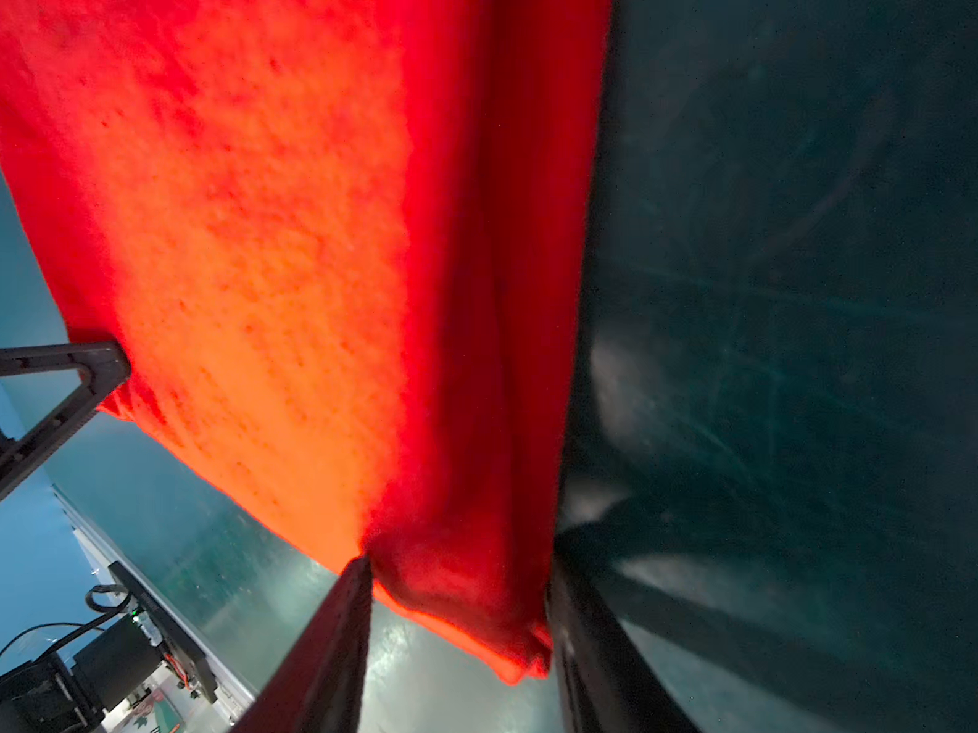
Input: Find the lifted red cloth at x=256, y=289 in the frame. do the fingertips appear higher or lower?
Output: lower
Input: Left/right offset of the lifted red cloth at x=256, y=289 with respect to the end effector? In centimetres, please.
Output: left by 3.8
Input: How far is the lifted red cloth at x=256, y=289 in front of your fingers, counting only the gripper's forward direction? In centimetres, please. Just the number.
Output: 1.8
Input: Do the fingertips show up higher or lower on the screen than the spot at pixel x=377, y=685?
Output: higher
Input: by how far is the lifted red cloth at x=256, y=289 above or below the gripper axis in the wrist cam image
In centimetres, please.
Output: up by 6.1
